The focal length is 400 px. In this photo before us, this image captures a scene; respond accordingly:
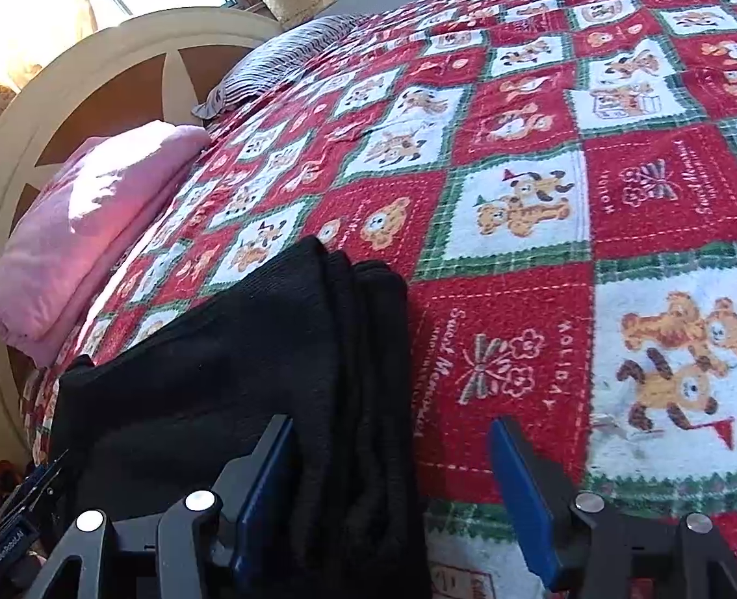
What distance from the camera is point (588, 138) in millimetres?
192

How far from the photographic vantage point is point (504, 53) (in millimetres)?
344

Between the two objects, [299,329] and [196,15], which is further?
[196,15]

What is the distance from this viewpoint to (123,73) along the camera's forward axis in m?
0.922

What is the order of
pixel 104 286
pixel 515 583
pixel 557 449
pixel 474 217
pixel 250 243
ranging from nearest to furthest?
pixel 515 583 < pixel 557 449 < pixel 474 217 < pixel 250 243 < pixel 104 286

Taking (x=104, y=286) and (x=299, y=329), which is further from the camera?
(x=104, y=286)

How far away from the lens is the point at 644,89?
0.630ft

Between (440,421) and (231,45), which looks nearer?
(440,421)

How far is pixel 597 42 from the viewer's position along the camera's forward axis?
270 mm

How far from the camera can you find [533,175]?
0.193 meters

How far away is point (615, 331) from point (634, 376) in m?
0.020

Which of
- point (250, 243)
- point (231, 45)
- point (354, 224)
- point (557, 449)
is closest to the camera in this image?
point (557, 449)

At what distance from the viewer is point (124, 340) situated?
341 millimetres

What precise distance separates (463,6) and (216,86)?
2.879 ft

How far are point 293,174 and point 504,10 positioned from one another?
17.06 inches

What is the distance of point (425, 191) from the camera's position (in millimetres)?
234

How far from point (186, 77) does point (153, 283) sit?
1.107m

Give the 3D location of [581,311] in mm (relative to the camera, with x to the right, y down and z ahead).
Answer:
(78, 4, 131)

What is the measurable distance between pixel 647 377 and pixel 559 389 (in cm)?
3.0

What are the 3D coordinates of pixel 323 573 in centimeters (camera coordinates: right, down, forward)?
(-1.3, 7.5, 9.1)

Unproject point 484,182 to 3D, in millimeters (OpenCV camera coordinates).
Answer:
(65, -66, 212)

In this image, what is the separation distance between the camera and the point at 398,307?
0.155m

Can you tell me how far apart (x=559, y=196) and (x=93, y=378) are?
0.266 meters
